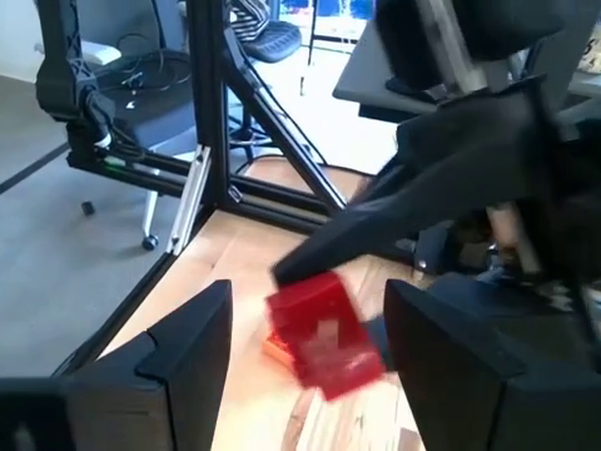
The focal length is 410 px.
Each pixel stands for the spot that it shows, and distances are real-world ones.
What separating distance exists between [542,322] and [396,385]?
337 mm

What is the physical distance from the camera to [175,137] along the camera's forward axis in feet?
4.92

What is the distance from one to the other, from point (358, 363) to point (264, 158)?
2.104ft

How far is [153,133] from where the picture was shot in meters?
1.40

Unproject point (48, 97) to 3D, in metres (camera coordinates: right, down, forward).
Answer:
(-0.375, -0.191, 0.576)

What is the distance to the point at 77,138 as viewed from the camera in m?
0.63

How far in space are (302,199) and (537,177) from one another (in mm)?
498

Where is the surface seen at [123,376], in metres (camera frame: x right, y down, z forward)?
(-0.026, 0.022, 0.057)

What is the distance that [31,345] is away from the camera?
1.30 meters

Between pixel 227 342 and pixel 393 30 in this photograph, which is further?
pixel 393 30

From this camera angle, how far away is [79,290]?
1484 mm

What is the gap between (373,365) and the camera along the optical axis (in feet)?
0.36

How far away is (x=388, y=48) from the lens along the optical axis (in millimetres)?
156

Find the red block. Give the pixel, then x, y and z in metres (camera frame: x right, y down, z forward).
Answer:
(323, 331), at (0.006, 0.028, 0.110)

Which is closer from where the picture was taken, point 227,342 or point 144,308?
point 227,342

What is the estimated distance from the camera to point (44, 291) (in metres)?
1.46

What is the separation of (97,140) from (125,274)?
1.04 meters

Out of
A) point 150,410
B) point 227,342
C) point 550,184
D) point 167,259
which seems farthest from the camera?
point 167,259
